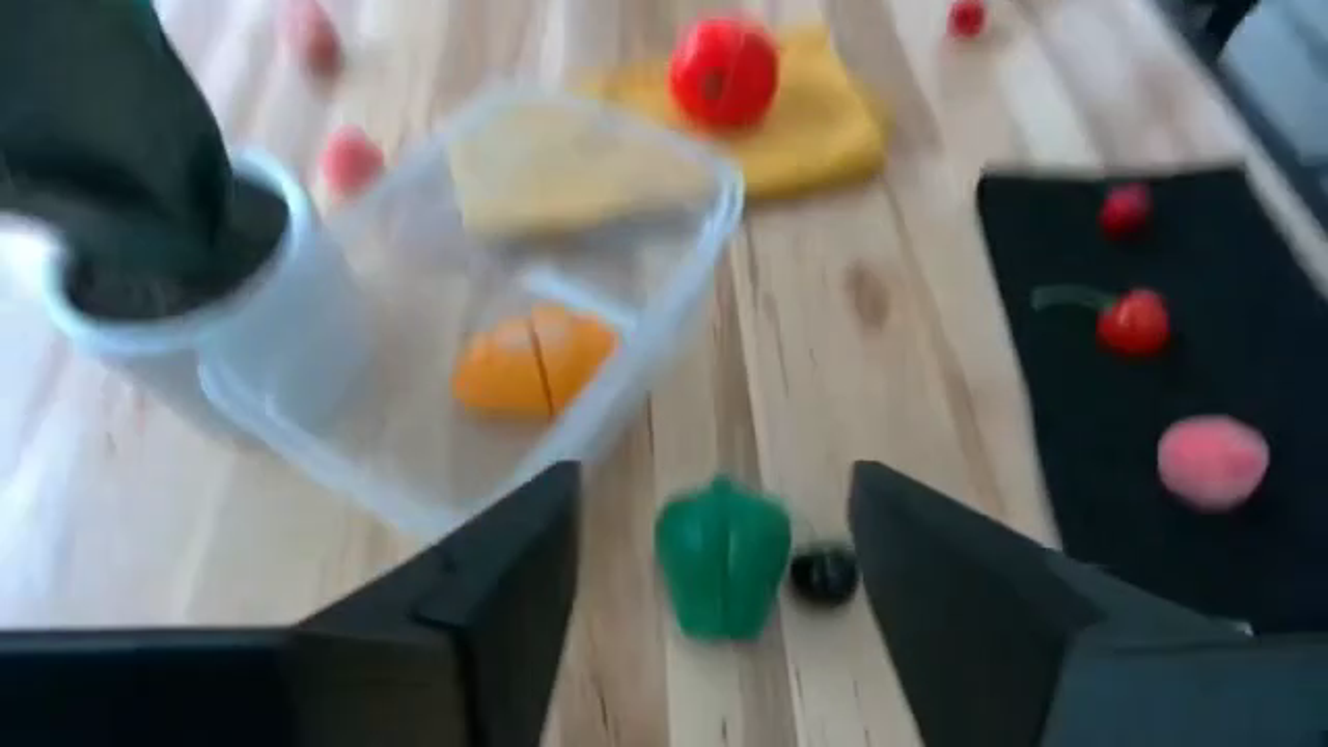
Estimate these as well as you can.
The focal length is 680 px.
Not the length, the width: how wide is the green toy pepper @ x=721, y=528 in centimeters?
4.6

What is the distance between the camera and the green toy pepper @ x=721, y=528 in centimeters?
23.3

